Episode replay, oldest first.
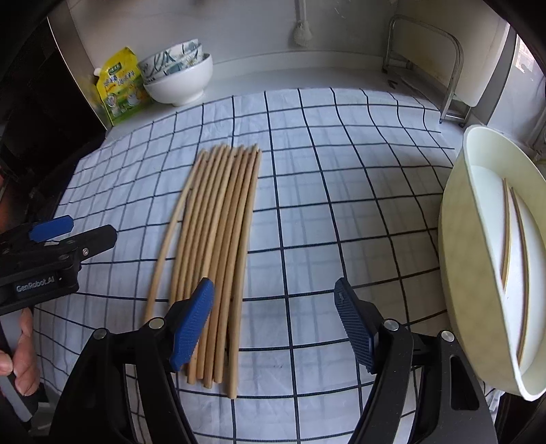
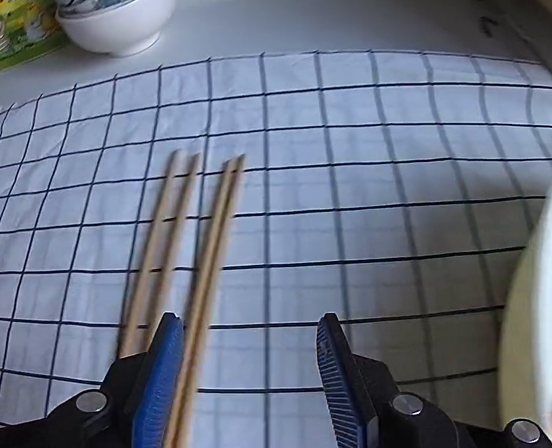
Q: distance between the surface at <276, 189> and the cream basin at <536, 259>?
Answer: 0.179 m
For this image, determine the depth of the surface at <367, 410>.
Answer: Approximately 0.075 m.
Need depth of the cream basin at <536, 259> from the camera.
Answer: The depth is 0.155 m.
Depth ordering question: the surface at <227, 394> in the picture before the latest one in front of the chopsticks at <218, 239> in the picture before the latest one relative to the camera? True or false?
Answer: true
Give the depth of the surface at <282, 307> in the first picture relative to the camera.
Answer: About 0.149 m.
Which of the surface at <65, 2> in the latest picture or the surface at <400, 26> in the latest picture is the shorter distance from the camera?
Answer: The surface at <65, 2> in the latest picture is nearer.
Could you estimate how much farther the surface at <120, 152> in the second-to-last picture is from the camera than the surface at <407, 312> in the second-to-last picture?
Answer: 0.135 m more distance.
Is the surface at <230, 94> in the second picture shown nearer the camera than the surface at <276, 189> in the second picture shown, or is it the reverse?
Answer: It looks like the surface at <276, 189> in the second picture shown is nearer.
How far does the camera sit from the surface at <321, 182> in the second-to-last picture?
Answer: I'd estimate 0.196 m.
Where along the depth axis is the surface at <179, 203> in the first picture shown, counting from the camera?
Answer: The surface at <179, 203> in the first picture shown sits about 0.199 m away.
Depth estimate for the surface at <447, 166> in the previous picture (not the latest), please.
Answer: Looks like 0.189 m.
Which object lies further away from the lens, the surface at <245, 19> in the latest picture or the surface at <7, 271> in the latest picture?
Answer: The surface at <245, 19> in the latest picture.
